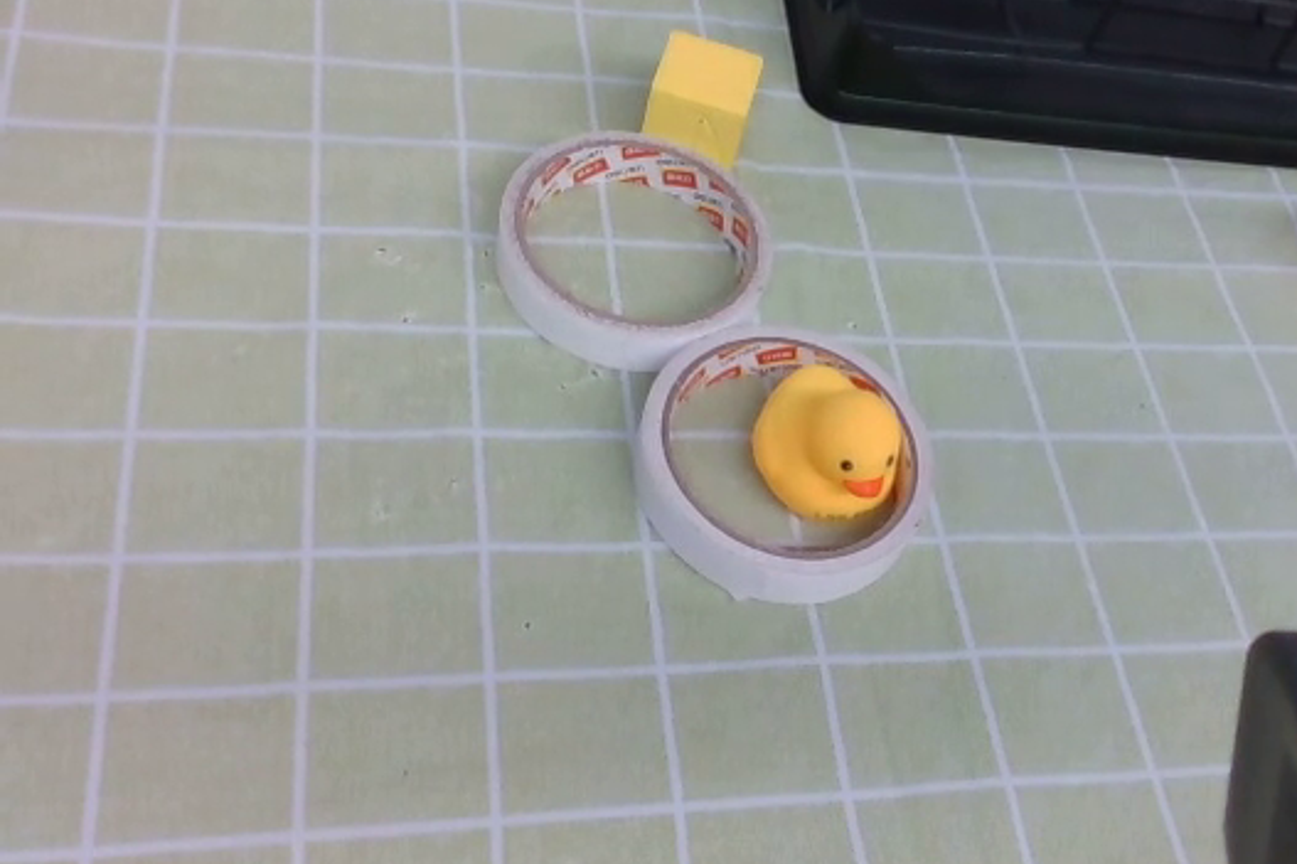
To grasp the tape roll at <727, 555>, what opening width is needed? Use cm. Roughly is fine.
approximately 10cm

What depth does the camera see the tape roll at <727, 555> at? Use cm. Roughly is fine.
approximately 44cm

